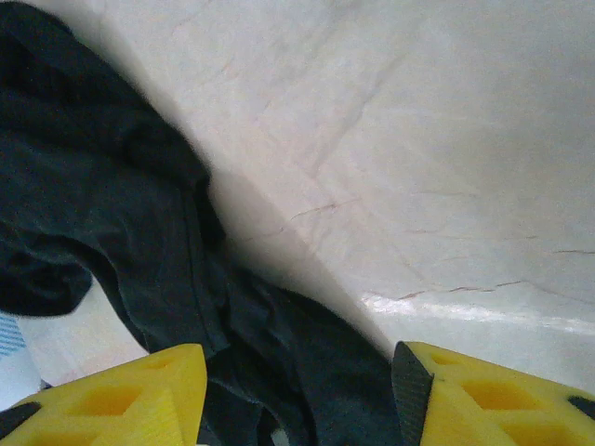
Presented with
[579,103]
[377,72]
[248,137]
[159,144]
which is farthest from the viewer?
[159,144]

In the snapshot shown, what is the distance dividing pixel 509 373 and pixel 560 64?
9.6 centimetres

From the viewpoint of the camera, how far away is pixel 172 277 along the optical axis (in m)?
0.20

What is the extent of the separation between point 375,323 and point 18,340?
0.71 metres

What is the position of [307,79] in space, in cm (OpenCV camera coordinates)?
(0.6, -6.3, 15.9)

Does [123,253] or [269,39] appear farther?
[123,253]

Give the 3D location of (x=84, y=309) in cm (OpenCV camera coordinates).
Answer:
(-22.9, 9.4, 39.7)

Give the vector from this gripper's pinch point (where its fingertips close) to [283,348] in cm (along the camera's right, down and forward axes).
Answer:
(-0.7, 3.0, 9.9)

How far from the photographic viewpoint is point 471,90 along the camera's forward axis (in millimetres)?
125

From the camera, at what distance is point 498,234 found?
13.5 cm

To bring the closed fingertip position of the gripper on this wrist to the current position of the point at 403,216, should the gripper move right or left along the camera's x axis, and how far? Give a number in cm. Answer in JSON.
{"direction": "right", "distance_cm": 4.5}

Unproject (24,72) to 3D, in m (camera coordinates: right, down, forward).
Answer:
(-0.175, -0.099, 0.235)

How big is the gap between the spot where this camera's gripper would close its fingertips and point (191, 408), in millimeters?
27

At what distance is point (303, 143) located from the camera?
0.17 m

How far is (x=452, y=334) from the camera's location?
158mm

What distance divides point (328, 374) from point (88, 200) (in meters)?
0.16

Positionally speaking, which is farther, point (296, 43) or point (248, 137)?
point (248, 137)

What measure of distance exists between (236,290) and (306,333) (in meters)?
0.04

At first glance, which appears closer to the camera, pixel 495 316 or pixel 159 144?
pixel 495 316

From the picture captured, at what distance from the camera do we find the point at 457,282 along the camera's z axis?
0.15 metres

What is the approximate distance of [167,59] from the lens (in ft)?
0.67

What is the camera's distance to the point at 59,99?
22.8 centimetres

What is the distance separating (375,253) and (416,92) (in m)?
0.07

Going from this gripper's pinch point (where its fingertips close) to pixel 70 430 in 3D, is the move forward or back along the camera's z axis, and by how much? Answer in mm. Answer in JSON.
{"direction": "back", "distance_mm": 36}

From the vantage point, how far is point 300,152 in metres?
0.17

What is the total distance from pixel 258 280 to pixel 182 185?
0.07m

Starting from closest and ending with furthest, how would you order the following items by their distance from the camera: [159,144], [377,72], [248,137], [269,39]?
[377,72] < [269,39] < [248,137] < [159,144]
